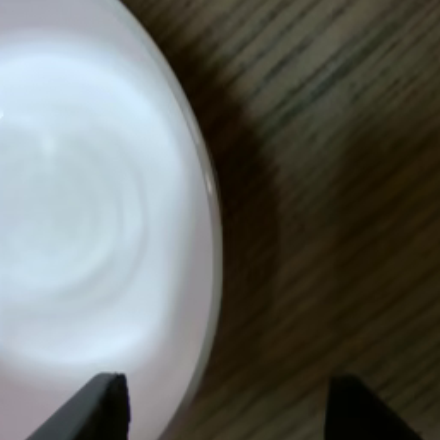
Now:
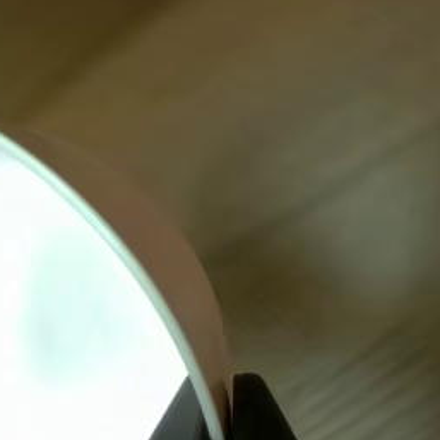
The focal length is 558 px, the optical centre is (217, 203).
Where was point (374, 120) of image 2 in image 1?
[258, 15]
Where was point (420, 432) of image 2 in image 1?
out of view
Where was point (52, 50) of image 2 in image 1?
out of view
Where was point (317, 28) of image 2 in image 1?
out of view
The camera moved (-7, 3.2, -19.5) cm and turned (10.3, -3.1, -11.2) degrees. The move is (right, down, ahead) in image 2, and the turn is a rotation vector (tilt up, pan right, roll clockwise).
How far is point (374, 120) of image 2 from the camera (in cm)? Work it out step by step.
Match in image 1: (258, 15)
Lens distortion: small
Without the rotation = (258, 15) rotated by (-10.3, 3.1, 11.2) degrees = (311, 134)
Parallax in x = 311 - 374 = -63 px
Pixels from centre = 311 - 217 = 94 px
Depth = (focal length · move right - pixels from centre · move ahead) / parallax = (558 · (-7) - 94 · (-19.5)) / (-63) = (-3906 - (-1833)) / (-63) = -2073 / (-63) = 32.9 cm
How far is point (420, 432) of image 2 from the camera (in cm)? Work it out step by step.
Match in image 1: out of view, so can't triangulate
Depth ≈ 30.4 cm
